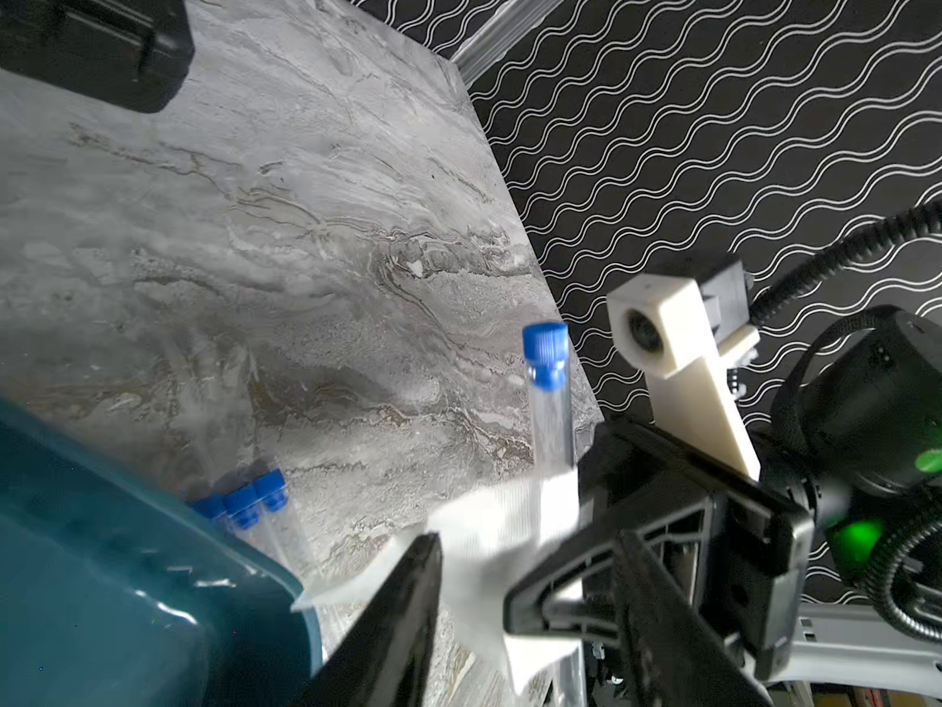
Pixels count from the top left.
[request] fingertips—the white tissue seen at (494, 532) distance (millimeters)? Number only.
[reply] 49
